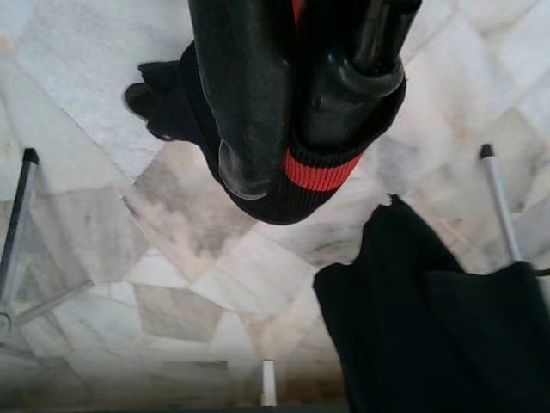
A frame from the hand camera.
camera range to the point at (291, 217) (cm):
10.6
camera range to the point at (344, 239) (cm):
93.7
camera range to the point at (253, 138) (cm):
6.3
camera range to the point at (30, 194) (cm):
72.8
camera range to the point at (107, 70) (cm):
66.1
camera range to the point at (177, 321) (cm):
108.8
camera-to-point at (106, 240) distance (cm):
89.1
